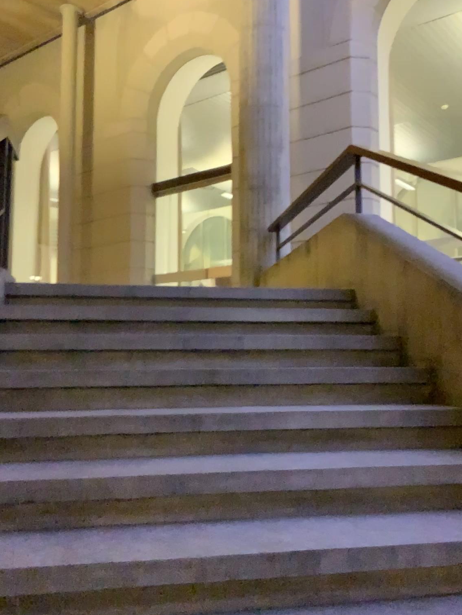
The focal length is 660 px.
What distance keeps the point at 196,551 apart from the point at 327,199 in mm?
3274

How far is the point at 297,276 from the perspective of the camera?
4.75 m

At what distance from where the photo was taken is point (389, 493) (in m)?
2.15

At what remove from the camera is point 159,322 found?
3.23 meters

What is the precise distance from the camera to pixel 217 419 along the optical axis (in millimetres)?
2493

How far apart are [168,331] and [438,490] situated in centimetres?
147

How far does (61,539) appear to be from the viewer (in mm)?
1748

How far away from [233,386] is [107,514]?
0.91 metres

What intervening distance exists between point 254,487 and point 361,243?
1971 millimetres

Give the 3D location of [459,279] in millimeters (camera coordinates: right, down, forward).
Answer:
(959, -117, 2723)

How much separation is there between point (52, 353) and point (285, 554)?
1.51m

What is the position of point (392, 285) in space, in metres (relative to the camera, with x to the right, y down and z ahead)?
(0.82, -0.11, 3.31)

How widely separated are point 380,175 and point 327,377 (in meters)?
1.65

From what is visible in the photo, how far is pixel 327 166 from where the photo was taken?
4.49 meters

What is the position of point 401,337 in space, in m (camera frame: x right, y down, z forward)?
(0.83, 0.15, 3.18)

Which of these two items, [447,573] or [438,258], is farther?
[438,258]

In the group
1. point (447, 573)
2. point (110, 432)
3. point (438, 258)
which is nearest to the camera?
point (447, 573)

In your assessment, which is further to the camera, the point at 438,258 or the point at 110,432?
the point at 438,258

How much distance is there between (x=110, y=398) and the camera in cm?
258

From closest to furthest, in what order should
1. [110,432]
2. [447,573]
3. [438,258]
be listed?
[447,573]
[110,432]
[438,258]

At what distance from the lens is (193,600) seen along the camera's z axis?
1.68 m

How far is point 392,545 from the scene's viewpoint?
1783 millimetres
